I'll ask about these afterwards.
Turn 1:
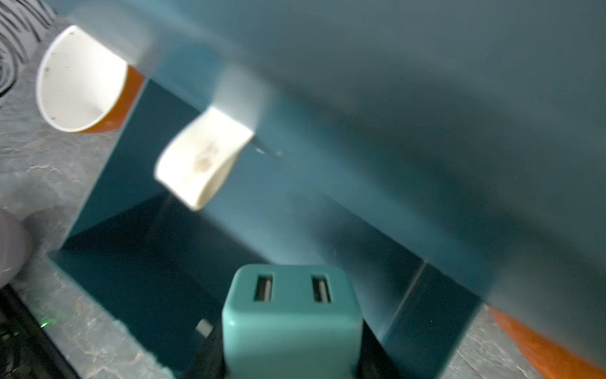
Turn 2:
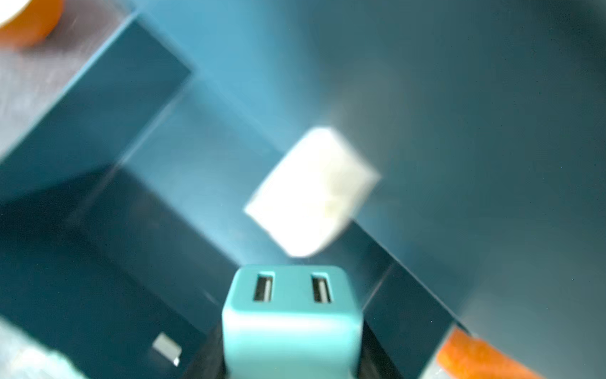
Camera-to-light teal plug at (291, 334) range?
0.07 meters.

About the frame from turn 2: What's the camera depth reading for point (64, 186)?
0.12 meters.

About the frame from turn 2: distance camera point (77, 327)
0.09 meters.

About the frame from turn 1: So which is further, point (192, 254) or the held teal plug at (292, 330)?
Point (192, 254).

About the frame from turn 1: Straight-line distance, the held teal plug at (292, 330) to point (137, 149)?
0.14 meters.

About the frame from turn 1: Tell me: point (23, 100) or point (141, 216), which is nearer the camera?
Point (141, 216).

